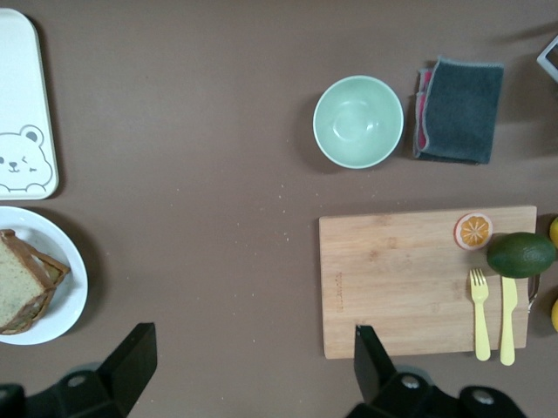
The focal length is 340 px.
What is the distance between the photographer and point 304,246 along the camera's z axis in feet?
1.757

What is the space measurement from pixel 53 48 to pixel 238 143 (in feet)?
0.982

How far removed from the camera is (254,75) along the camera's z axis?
1.606 ft

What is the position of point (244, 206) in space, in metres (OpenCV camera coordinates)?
(-0.057, -0.006, 0.526)

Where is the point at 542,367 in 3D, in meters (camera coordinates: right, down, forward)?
(0.443, 0.267, 0.567)

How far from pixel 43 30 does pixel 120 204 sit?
0.270 meters

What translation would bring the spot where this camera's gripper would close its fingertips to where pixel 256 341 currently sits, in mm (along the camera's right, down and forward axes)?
(-30, 162, 403)

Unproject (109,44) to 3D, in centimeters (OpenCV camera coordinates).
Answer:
(-24.9, -24.0, 48.4)

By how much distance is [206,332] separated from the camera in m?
0.565

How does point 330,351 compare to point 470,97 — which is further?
point 330,351

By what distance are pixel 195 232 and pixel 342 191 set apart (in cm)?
23.8

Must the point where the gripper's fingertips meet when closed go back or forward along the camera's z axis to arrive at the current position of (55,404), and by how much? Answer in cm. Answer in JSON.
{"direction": "back", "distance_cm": 6.7}

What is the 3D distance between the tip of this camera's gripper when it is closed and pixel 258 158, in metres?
0.375

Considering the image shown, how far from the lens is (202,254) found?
54.0 centimetres

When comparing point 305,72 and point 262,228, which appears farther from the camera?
point 262,228

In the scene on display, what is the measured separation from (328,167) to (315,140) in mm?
45

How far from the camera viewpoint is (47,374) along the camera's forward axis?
586 millimetres

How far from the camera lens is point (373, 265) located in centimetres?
52.5

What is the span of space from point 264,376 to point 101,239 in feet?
1.168

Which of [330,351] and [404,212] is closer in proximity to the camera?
[404,212]

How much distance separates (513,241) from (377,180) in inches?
8.08

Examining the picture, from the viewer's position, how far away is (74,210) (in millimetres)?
531

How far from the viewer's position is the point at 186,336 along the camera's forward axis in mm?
567

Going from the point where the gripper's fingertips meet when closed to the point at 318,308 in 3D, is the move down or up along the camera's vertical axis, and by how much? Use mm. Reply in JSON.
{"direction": "down", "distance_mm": 102}

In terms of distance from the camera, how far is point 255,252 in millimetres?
539
